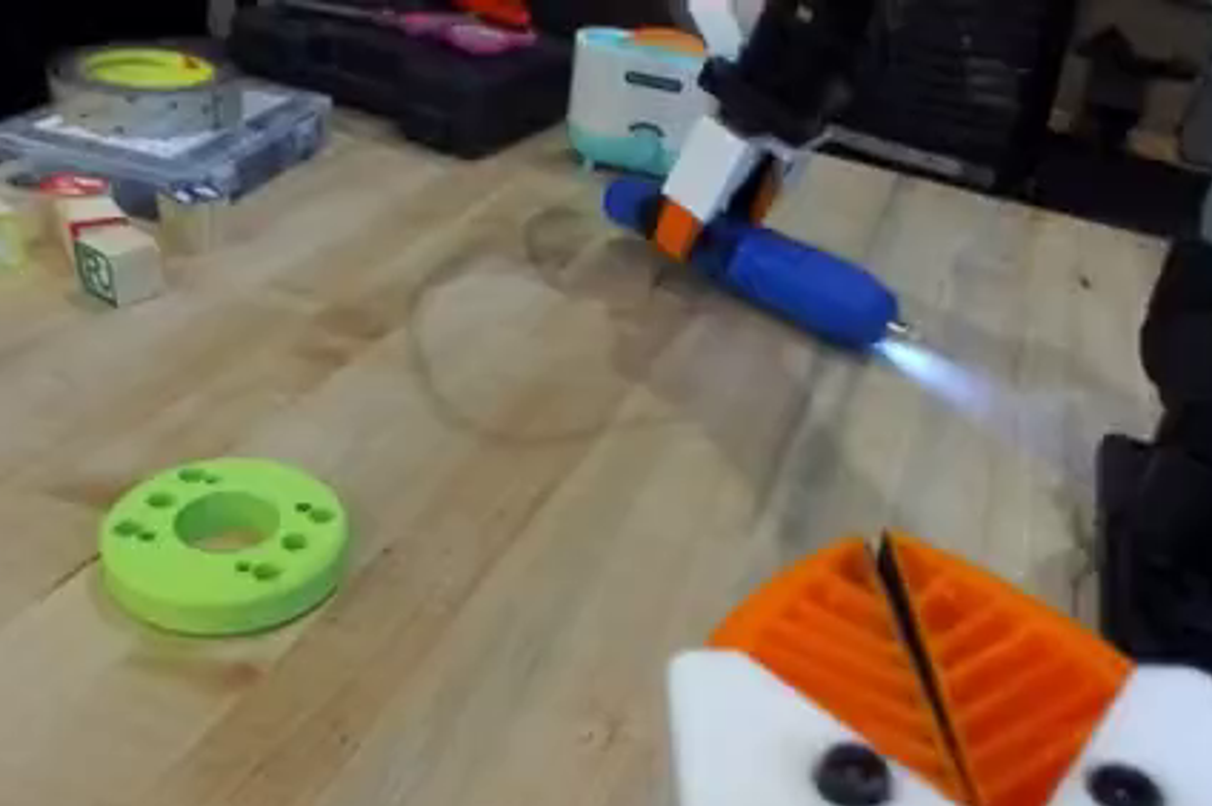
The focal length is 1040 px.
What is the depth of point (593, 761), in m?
0.353
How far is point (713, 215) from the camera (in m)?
0.612
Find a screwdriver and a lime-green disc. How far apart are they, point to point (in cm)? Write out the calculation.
Screwdriver: at (796, 281), depth ~ 62.3 cm
Lime-green disc: at (224, 533), depth ~ 41.2 cm
Difference in the image plane ~ 30.0 cm
Depth difference = 62.3 - 41.2 = 21.1 cm
Distance = sqrt(difference in the image plane**2 + depth difference**2) = sqrt(30.0**2 + 21.1**2) = 36.7 cm
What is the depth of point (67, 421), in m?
0.465
